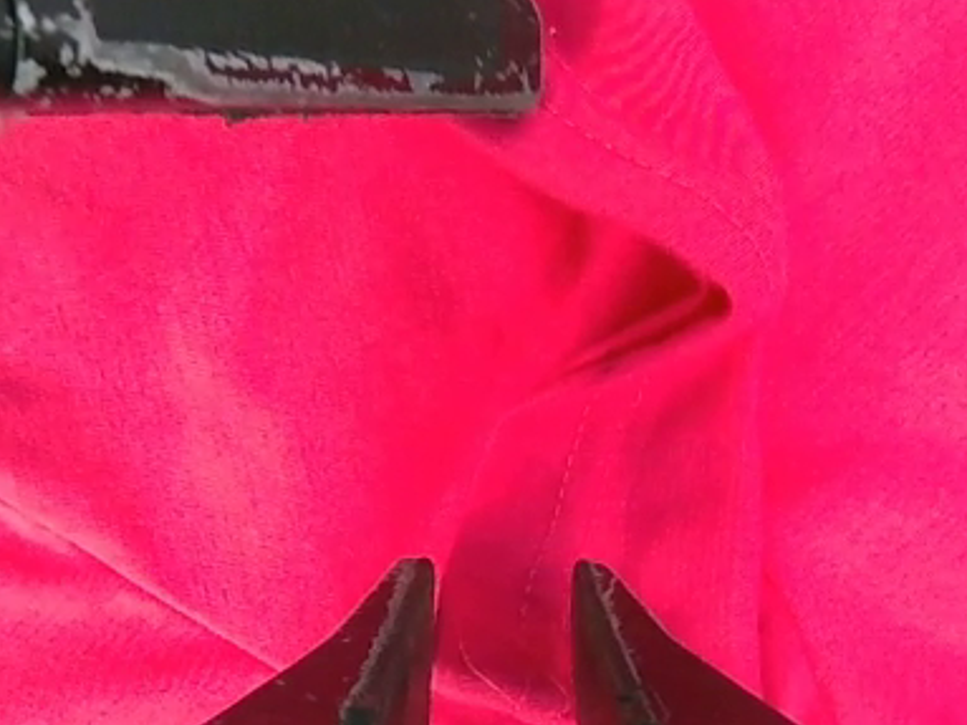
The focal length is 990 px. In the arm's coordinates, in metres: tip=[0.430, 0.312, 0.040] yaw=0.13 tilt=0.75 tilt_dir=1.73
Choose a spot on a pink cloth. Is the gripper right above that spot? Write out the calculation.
Pink cloth: at (844, 322)
Where the gripper would land: (501, 567)
Offset right in the picture ≈ 0.057 m
Offset up in the picture ≈ 0.039 m
Picture right, in the arm's axes = (cos(yaw), sin(yaw)) = (cos(0.13), sin(0.13)) = (0.992, 0.130)
Picture up, in the arm's axes = (-sin(yaw), cos(yaw)) = (-0.130, 0.992)
Move = offset right * picture right + offset up * picture up = 0.057 * (0.992, 0.130) + 0.039 * (-0.130, 0.992) = (0.051, 0.046) m
Target = tip + move = (0.430, 0.312) + (0.051, 0.046) = (0.481, 0.358) m
Distance to move = sqrt(0.051^2 + 0.046^2) = 0.069 m
Lined up (within 0.02 m)? 0.069 >= 0.02, so no
